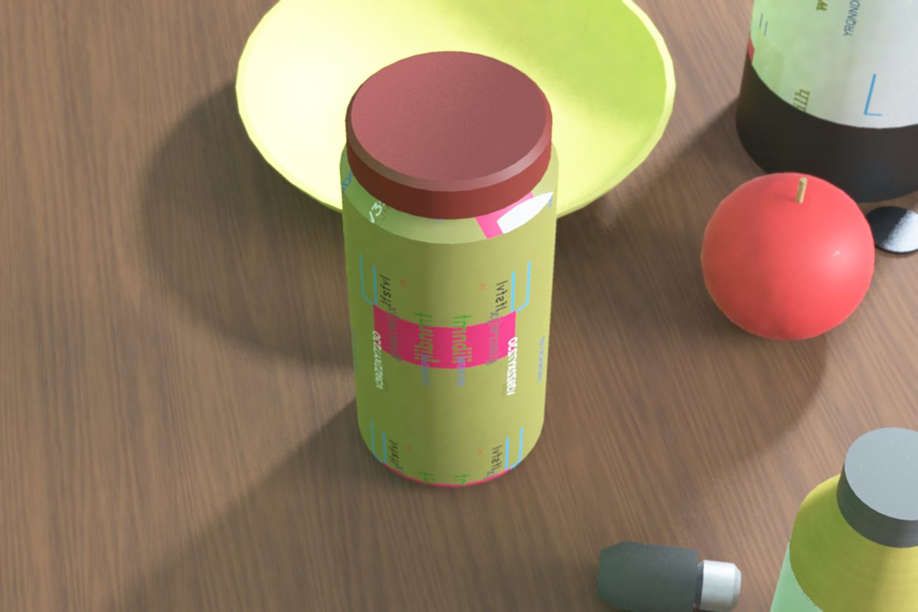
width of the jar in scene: 62 mm
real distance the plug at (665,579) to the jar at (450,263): 125 mm
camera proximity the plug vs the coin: the plug
